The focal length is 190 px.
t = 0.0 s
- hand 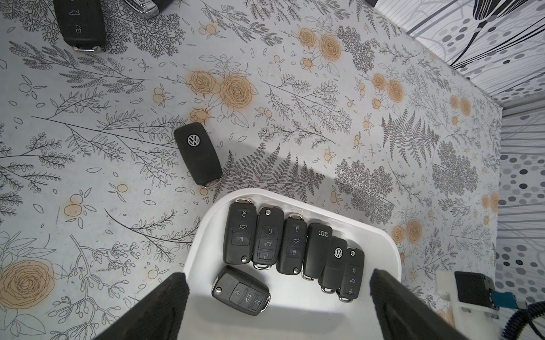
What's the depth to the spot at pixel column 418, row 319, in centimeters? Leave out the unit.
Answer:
5.8
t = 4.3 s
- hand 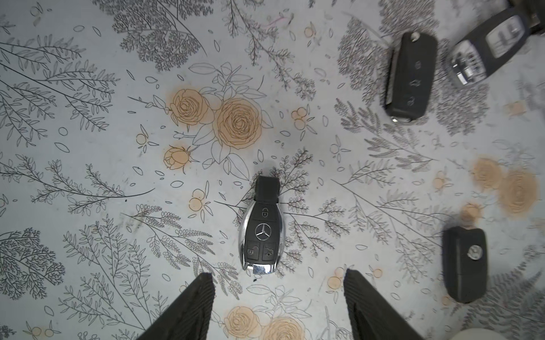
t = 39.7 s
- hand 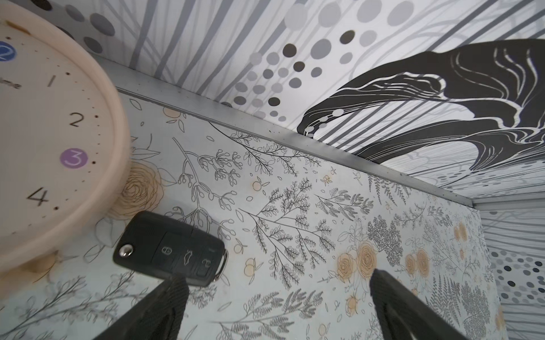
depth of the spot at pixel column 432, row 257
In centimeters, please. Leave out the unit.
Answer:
35.2
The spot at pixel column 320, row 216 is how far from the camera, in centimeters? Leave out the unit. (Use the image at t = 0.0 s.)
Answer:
25.2
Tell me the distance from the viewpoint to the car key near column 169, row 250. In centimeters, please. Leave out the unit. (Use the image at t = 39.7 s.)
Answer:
12.8
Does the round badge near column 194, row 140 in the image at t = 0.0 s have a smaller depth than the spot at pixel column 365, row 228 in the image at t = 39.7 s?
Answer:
yes
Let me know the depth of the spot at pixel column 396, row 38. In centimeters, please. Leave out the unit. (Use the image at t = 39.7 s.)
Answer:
14.9
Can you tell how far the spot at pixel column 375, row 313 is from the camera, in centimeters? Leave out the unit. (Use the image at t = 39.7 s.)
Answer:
7.7
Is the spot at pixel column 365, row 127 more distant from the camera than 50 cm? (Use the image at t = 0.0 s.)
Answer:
no
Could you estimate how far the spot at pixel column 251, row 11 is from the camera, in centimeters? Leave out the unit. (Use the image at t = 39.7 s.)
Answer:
13.3
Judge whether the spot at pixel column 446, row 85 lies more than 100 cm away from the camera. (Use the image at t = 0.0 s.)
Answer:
no
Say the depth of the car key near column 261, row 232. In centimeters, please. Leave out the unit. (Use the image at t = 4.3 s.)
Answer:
15.1
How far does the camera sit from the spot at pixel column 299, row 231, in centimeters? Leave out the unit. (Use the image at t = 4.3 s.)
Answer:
17.0
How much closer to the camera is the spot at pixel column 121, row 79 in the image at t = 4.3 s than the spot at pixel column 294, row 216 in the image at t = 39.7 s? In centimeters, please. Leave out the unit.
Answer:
6.1
